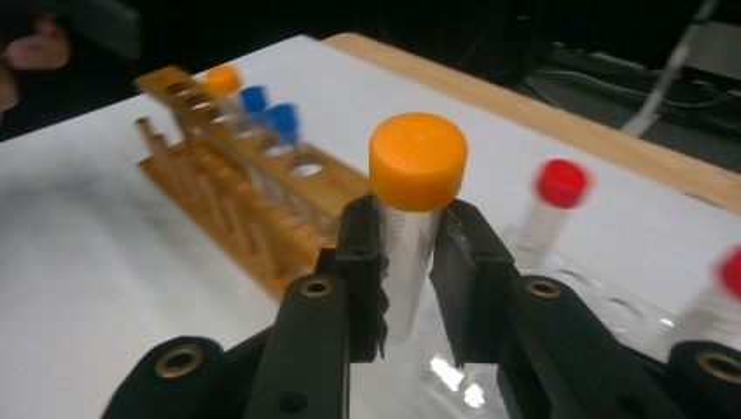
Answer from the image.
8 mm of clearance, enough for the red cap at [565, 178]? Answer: No
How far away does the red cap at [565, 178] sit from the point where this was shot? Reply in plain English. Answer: Measured from the camera, the red cap at [565, 178] is 155 mm away.
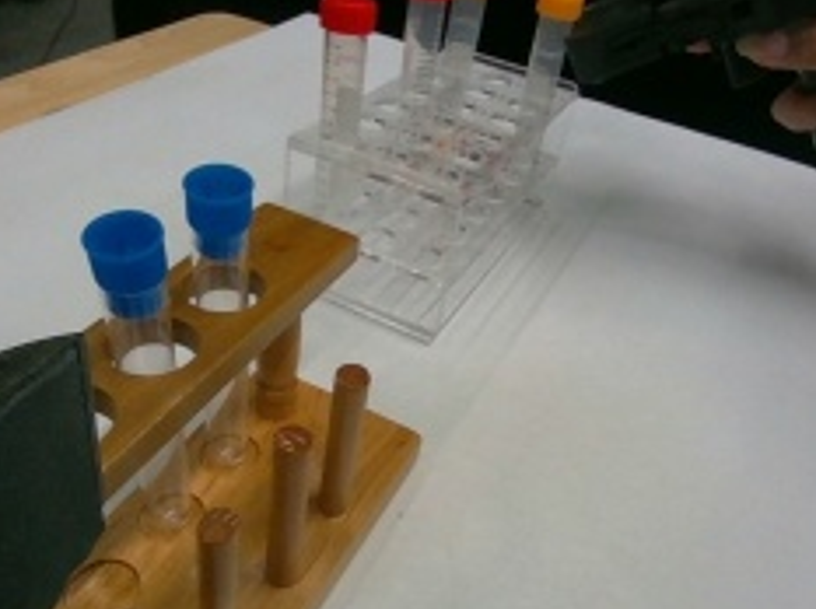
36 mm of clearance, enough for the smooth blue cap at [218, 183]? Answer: Yes
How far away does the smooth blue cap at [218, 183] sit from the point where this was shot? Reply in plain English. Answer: Measured from the camera, the smooth blue cap at [218, 183] is 180 mm away.
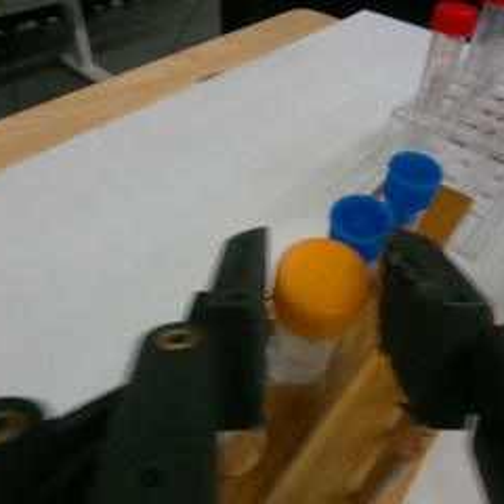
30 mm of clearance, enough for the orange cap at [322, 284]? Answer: Yes
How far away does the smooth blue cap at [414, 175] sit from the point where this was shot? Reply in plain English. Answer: Measured from the camera, the smooth blue cap at [414, 175] is 135 mm away.
